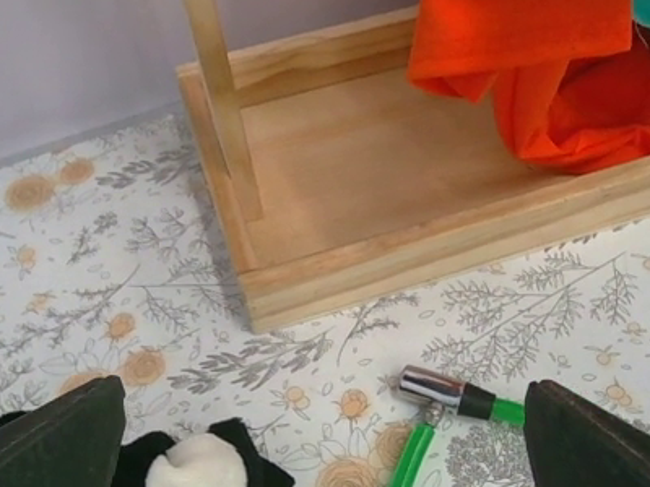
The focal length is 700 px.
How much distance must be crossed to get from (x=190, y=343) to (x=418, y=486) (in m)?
0.179

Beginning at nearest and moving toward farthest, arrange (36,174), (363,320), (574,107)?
(363,320) < (574,107) < (36,174)

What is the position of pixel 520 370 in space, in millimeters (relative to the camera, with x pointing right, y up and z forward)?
(126, -82, 442)

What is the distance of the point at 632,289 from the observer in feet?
1.557

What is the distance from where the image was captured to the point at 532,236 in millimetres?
484

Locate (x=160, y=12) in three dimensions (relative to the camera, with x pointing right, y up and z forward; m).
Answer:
(-0.132, 0.184, 0.578)

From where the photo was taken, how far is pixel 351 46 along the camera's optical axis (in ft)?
1.960

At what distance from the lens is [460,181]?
542mm

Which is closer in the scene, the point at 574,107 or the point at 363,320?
the point at 363,320

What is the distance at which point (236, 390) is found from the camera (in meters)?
0.447

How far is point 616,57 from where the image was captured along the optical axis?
553mm

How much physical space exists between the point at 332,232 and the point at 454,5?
238mm

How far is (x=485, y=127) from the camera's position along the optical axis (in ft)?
1.894

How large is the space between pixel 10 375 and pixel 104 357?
64mm

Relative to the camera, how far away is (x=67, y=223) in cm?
54.8

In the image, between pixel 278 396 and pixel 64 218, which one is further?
pixel 64 218

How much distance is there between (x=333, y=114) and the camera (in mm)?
598

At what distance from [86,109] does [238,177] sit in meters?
0.199

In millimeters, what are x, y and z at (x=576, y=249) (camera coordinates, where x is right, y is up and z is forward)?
(180, -5, 500)

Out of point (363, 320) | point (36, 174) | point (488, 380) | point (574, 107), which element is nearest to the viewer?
point (488, 380)

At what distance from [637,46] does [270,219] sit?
1.026 ft

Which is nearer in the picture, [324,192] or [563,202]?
[563,202]

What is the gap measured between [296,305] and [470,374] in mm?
121
